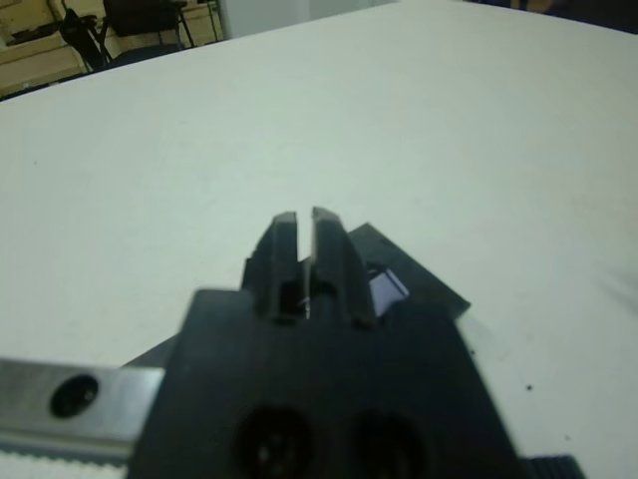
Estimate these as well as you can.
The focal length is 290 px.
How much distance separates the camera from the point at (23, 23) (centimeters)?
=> 154.9 centimeters.
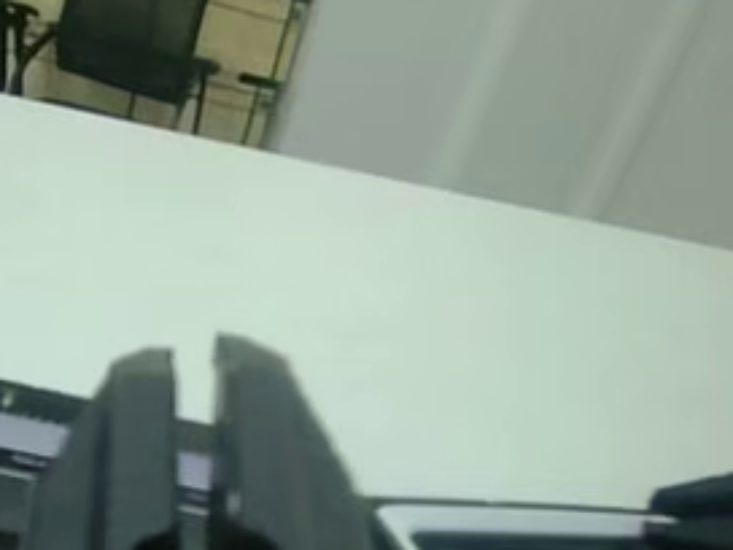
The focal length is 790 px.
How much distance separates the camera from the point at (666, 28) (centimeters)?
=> 291.1 centimeters.
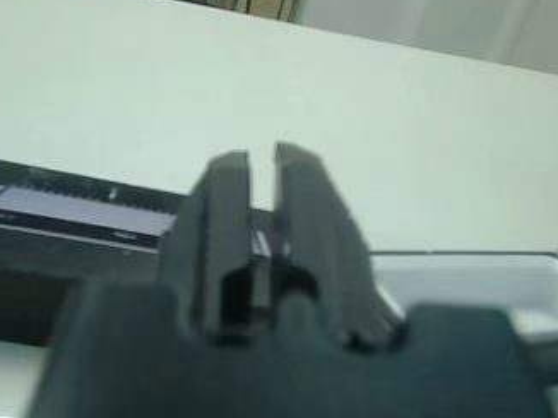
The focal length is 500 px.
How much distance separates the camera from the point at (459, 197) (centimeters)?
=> 30.5 centimeters.
